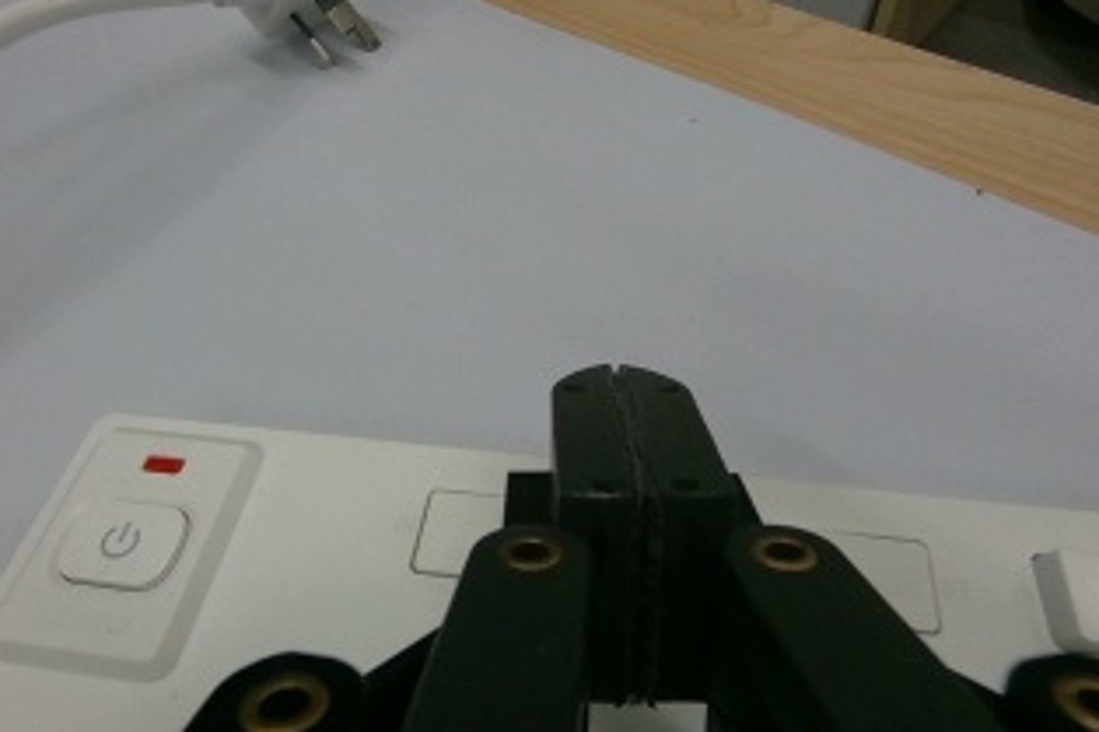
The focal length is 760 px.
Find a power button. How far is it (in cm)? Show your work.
Location: (124, 544)
Edge pixels: (116, 585), (128, 502)
Apparent size = √((128 − 116)² + (585 − 502)²) = 84 px
Real size ≈ 1.3 cm
Distance = focal length × real size ÷ apparent size = 760 × 1.3 ÷ 84 = 11.8 cm
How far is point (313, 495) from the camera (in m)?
0.12
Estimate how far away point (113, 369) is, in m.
0.17
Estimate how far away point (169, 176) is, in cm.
21.3
